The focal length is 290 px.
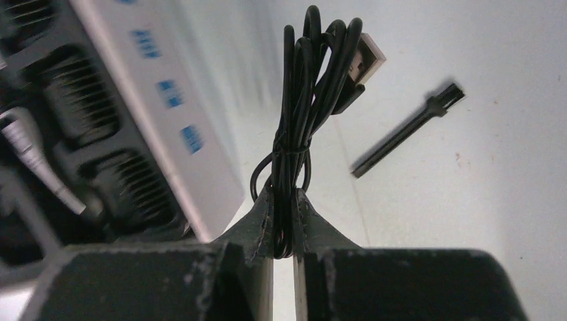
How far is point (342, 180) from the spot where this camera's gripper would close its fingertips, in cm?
6.2

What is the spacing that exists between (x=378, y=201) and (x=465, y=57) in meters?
0.100

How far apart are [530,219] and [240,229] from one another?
7.56 inches

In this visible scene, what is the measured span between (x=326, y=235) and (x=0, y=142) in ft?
0.744

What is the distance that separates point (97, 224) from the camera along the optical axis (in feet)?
0.664

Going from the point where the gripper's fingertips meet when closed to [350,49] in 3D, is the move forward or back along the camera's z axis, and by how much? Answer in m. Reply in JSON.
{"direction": "back", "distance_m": 0.042}

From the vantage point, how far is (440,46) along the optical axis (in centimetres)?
15.8

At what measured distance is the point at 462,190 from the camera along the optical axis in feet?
0.599

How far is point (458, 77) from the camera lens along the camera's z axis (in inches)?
6.34

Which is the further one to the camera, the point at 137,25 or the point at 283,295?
the point at 283,295

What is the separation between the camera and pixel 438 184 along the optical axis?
0.184 m

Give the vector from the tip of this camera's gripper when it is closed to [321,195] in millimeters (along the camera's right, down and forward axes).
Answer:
(26, 7, 55)

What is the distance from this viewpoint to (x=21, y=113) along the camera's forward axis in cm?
17.4

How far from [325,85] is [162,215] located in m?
0.127

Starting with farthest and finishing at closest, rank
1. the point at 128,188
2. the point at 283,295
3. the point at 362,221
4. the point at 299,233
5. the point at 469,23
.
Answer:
the point at 283,295 > the point at 362,221 > the point at 128,188 > the point at 469,23 > the point at 299,233

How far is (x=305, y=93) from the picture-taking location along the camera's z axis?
4.47 inches

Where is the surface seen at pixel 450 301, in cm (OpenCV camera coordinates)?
(1.8, 1.5, 3.0)

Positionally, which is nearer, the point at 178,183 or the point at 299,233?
the point at 299,233

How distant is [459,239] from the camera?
19.5 cm

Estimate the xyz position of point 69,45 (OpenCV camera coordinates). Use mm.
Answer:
(-111, -59, 146)

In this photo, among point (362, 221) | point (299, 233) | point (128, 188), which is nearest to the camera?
point (299, 233)

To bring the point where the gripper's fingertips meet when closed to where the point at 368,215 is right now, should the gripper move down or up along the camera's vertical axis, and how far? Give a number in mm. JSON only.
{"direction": "down", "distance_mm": 21}

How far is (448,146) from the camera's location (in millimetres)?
175

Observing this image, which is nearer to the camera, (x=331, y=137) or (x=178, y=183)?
(x=178, y=183)

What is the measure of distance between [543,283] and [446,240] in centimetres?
7.0

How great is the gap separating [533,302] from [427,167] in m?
0.127

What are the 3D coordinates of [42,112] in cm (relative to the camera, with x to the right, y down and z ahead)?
(-14.9, -3.0, 17.4)
